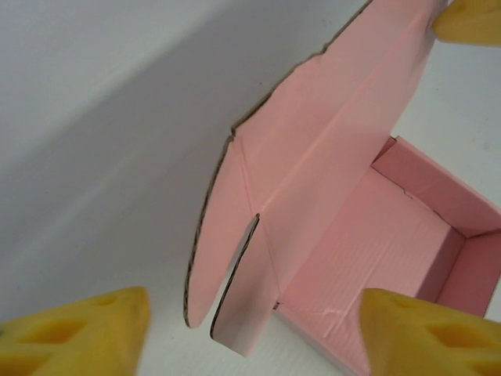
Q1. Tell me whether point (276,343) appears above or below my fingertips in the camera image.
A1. Below.

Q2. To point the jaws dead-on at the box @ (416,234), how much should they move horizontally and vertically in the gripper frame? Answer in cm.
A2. Right 12.7 cm / down 6.5 cm.

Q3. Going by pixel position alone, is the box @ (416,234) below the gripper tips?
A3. No.

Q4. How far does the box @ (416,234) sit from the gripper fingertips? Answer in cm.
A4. Around 19.3 cm.

